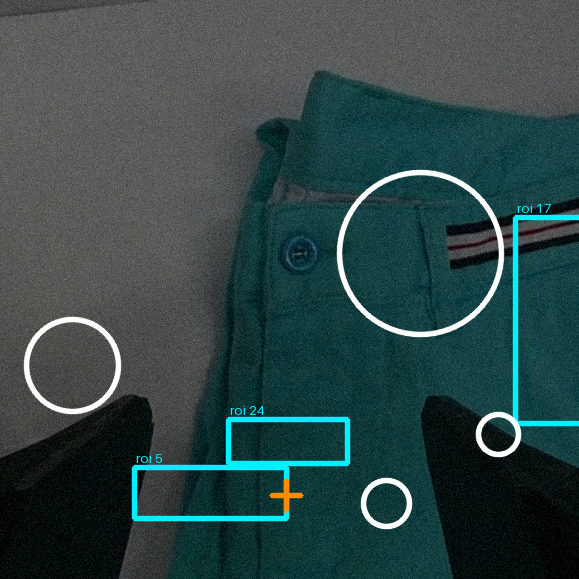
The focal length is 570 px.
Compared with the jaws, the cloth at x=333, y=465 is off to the right.
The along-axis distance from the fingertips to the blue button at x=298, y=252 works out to 7.5cm.
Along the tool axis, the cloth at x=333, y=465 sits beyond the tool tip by 1.6cm.
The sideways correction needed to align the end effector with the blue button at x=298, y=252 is 0.3cm right.
